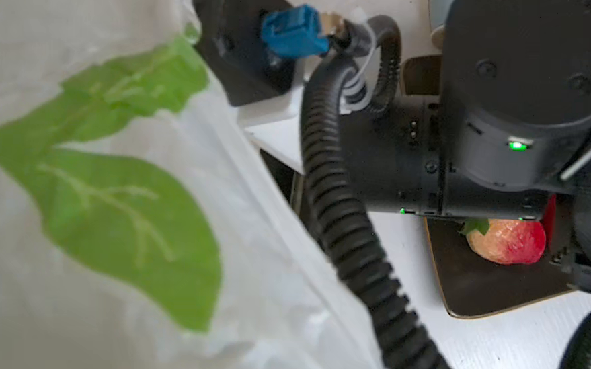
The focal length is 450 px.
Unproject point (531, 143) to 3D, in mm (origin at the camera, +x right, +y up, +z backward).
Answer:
(70, 11, -122)

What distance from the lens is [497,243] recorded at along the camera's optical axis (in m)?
0.306

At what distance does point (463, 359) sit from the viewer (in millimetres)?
337

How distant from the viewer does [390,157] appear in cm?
19.6

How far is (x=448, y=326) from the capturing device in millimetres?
341

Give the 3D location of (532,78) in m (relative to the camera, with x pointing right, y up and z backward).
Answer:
(0.070, 0.029, -0.120)

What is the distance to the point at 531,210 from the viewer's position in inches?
7.33

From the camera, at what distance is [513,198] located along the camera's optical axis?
0.182m

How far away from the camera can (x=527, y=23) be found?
12.5 centimetres

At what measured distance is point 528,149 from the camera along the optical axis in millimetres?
126

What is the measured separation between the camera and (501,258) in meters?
0.314
